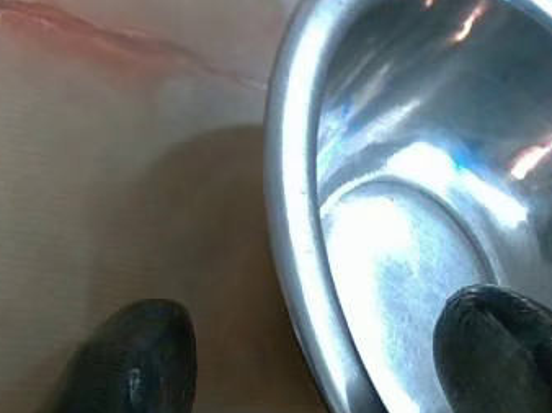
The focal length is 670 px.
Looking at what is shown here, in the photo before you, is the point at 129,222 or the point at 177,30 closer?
the point at 129,222

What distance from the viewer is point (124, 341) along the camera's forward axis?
0.091 meters

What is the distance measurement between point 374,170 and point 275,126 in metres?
0.062

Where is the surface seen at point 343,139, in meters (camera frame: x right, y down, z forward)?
(0.014, -0.014, 0.141)

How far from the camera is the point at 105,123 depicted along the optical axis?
4.87 inches

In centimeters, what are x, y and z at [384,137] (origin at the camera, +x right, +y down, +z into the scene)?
(2.4, -1.5, 14.9)

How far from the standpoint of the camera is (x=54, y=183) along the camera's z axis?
0.114 meters

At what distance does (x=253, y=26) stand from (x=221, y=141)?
0.033 m

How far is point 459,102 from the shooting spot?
0.152 m

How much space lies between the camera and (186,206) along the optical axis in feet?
0.414

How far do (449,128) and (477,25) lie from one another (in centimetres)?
2.5

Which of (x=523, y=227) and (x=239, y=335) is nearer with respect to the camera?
(x=239, y=335)

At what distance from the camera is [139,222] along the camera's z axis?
11.9cm

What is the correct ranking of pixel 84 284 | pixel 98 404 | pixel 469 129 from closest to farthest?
1. pixel 98 404
2. pixel 84 284
3. pixel 469 129

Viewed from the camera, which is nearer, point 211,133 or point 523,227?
point 211,133

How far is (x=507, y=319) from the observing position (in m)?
0.088

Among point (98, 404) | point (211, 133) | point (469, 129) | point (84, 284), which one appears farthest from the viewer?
point (469, 129)

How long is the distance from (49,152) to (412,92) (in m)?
0.077

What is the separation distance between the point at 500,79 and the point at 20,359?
0.115 meters

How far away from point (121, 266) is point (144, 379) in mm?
38

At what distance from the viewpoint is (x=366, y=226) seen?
14.7 centimetres

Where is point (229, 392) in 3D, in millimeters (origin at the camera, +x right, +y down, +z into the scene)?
(-8, 33, 116)

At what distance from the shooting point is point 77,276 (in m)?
0.109
